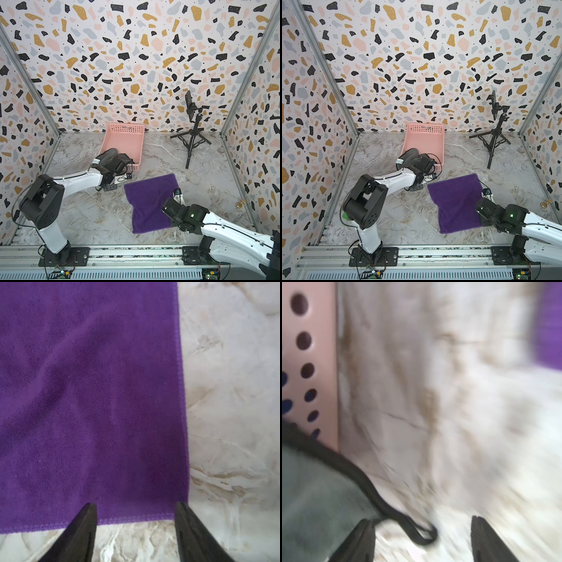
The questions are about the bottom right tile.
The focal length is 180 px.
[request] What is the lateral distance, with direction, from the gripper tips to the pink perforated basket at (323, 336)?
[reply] 49 mm to the left
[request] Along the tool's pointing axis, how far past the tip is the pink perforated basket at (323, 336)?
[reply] 35 mm
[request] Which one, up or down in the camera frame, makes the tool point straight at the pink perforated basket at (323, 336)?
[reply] Up
